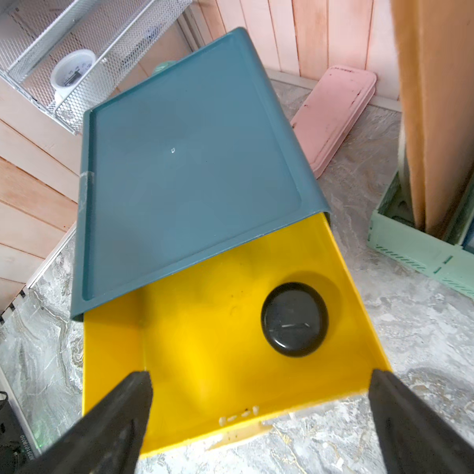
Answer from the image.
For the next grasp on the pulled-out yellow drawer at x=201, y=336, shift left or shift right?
left
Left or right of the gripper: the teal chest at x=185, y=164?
left
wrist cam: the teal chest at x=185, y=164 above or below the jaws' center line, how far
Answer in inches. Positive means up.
1.6
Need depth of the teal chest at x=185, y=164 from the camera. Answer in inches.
8.1
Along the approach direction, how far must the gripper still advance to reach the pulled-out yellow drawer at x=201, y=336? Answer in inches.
3.7
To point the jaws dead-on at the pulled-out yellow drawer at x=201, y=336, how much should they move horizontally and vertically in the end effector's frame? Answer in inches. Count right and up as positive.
-2.0, -3.0
